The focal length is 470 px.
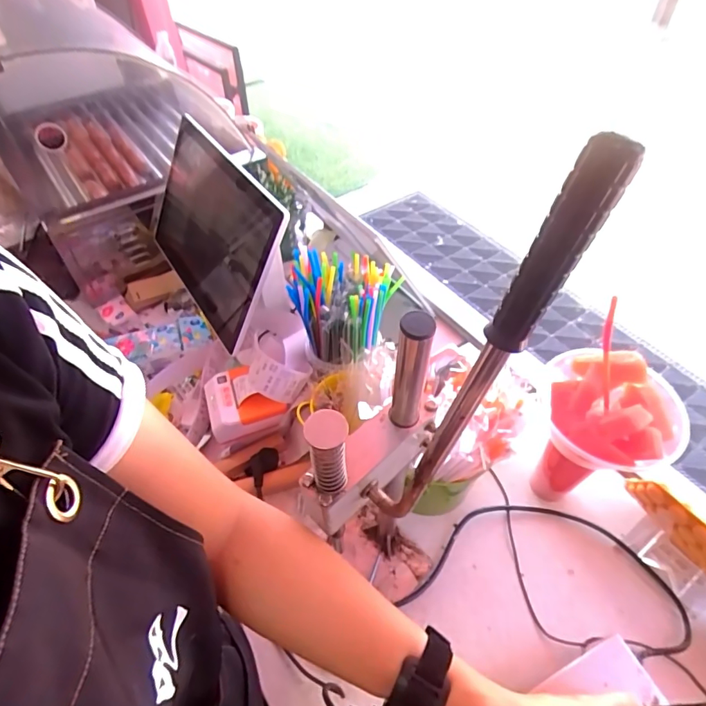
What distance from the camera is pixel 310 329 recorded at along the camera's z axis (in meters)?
0.692

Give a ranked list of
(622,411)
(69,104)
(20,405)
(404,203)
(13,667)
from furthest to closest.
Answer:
(404,203) → (69,104) → (622,411) → (20,405) → (13,667)

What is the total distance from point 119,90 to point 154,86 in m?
0.101

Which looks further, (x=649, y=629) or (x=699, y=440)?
(x=699, y=440)

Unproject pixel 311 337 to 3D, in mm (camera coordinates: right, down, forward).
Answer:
(-62, -24, 702)

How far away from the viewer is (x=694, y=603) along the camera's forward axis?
61.1cm

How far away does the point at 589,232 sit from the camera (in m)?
0.212

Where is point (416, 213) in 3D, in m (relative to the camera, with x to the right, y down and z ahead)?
(0.360, -0.792, 2.653)

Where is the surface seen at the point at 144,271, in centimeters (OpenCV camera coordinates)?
(-43.8, -17.2, 98.0)

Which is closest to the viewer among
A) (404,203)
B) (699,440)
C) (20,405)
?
(20,405)

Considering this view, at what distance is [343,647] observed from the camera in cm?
34.3

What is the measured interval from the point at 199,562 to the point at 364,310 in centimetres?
39.0

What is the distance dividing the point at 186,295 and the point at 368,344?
0.471 meters

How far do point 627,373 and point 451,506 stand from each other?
30.1cm

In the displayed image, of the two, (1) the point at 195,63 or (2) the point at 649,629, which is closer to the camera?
(2) the point at 649,629

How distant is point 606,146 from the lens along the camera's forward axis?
195mm

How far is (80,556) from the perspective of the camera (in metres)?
0.227

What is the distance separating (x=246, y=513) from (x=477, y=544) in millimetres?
423

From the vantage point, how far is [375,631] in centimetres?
34.2

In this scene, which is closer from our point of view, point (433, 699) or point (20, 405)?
point (20, 405)

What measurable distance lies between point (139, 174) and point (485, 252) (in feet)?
6.051

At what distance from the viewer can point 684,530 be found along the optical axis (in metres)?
0.564

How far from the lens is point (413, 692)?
0.326 m
